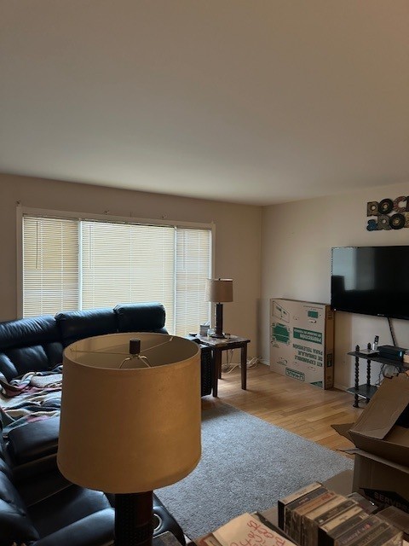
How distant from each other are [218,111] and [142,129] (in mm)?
580

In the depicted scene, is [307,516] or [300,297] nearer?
[307,516]

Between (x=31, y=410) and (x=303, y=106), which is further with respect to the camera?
(x=31, y=410)

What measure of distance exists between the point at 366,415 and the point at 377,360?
9.45 feet

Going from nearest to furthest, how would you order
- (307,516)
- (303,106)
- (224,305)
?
(307,516)
(303,106)
(224,305)

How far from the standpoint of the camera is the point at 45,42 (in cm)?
157

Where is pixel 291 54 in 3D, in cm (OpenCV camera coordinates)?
(37, -92, 163)

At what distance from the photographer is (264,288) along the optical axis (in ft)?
20.0

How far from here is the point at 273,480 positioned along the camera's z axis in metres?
2.82

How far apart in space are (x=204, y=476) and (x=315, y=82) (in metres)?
2.70

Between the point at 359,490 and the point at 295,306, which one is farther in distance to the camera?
the point at 295,306

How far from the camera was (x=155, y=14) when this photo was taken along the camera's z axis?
53.9 inches

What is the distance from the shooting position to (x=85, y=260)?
14.9 ft

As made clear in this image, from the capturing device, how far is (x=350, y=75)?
71.5 inches

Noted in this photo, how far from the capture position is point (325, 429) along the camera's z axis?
369 cm

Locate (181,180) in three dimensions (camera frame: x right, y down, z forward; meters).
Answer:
(-0.24, -0.99, 4.15)

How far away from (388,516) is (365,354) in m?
3.24

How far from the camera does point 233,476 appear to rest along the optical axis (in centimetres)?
288

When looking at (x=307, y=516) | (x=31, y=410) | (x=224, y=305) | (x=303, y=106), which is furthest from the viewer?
(x=224, y=305)

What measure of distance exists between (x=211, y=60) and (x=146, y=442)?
157 cm

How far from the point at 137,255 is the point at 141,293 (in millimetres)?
486

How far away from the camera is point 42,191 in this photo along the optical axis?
4.21 m

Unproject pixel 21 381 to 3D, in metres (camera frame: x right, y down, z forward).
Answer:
(-1.64, 0.98, 3.47)
